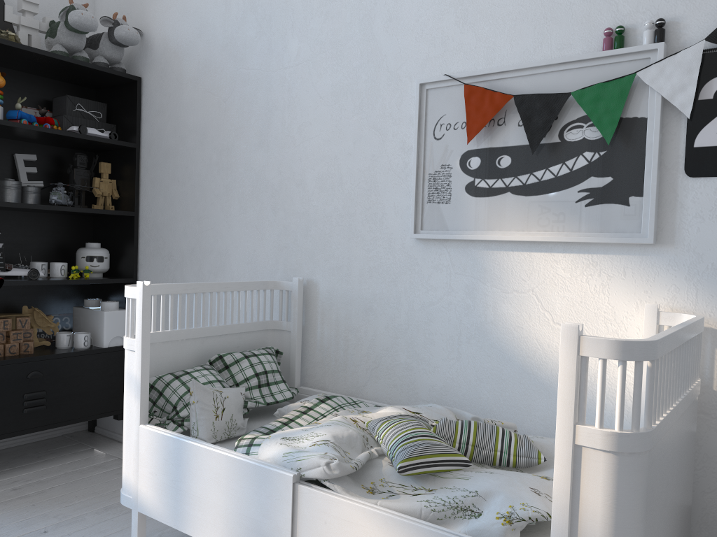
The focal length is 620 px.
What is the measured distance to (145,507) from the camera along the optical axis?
168 centimetres

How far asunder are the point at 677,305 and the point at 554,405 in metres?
0.42

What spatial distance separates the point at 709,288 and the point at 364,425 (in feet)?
2.93

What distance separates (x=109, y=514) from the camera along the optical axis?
2.13 meters

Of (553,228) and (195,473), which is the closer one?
(195,473)

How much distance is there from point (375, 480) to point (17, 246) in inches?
83.7

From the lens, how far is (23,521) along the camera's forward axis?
205 cm

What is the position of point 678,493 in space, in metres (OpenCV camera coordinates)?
(0.65, 0.45, 1.27)

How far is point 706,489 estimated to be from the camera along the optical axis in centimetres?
150

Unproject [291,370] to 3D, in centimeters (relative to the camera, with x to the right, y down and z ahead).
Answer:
(-24, 35, 222)

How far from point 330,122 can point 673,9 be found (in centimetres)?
109

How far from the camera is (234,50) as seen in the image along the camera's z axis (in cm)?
244

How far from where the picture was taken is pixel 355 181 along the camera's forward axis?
2.10 meters

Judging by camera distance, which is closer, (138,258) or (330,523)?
(330,523)

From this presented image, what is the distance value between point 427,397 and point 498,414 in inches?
9.4

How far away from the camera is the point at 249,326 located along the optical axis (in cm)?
217

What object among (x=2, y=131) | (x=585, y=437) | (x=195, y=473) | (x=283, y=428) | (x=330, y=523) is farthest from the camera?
(x=2, y=131)

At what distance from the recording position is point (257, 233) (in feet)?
7.81

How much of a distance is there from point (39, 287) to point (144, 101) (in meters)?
0.96

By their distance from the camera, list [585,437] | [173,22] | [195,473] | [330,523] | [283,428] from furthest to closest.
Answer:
[173,22] > [283,428] > [195,473] > [330,523] > [585,437]

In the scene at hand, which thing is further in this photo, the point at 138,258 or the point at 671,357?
the point at 138,258

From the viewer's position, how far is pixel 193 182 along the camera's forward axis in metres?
2.60

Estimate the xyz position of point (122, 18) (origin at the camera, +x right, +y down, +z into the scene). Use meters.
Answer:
(-1.10, -1.19, 2.88)
